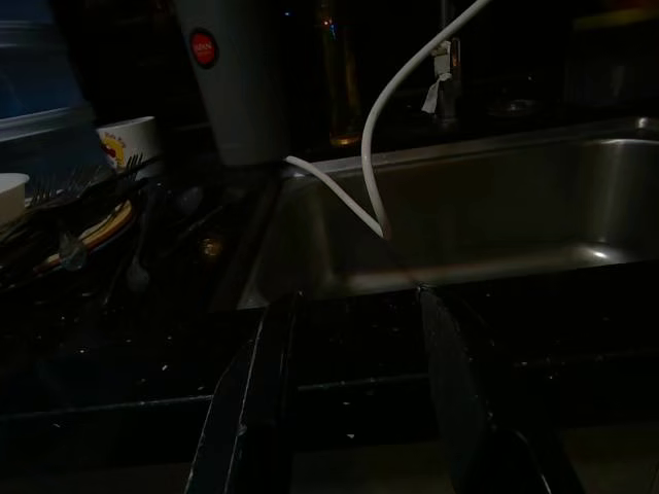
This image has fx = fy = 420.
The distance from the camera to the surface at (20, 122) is 0.501 meters.
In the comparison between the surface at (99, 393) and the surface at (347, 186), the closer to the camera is the surface at (99, 393).
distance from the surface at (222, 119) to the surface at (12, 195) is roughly 0.270 meters
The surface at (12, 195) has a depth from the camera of 0.352 meters.
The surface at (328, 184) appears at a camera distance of 0.572 meters.
